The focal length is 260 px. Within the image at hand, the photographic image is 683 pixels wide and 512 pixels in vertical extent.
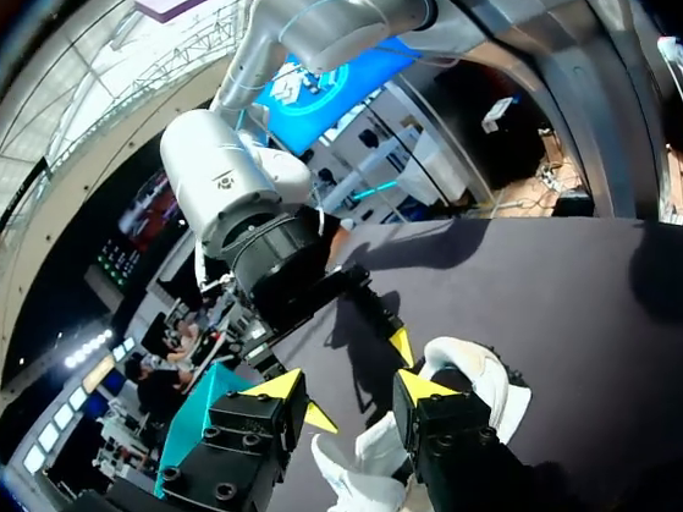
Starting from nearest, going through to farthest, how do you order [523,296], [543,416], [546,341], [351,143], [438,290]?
1. [543,416]
2. [546,341]
3. [523,296]
4. [438,290]
5. [351,143]

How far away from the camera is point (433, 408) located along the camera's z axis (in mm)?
69

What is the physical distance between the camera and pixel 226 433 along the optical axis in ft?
0.213

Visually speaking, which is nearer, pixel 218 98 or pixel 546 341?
pixel 546 341

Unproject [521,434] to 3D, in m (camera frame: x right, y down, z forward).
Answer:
(0.169, 0.165, 0.154)

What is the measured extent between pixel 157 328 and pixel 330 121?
17.420ft

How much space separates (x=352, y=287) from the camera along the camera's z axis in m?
0.232

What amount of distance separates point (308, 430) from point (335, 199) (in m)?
2.104

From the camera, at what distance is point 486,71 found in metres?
1.436

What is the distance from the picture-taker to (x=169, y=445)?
45.6 cm

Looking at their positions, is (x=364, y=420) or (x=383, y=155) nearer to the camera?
(x=364, y=420)

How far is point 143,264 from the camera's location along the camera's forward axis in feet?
14.304

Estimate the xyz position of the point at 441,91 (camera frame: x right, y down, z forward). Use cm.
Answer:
(67.1, -115.3, 142.1)

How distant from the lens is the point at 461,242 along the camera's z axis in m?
0.458

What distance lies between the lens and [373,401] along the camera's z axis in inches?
13.14

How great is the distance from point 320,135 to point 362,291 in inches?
55.74

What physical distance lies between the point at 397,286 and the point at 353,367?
18.7 cm

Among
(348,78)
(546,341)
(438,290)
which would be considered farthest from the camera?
(348,78)

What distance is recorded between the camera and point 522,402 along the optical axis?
0.166 metres

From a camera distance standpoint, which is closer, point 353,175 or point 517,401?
point 517,401

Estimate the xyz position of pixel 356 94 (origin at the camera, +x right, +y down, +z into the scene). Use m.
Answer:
(0.078, -0.968, 1.330)

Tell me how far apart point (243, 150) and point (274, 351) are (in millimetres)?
660

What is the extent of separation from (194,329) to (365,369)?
3.400 metres
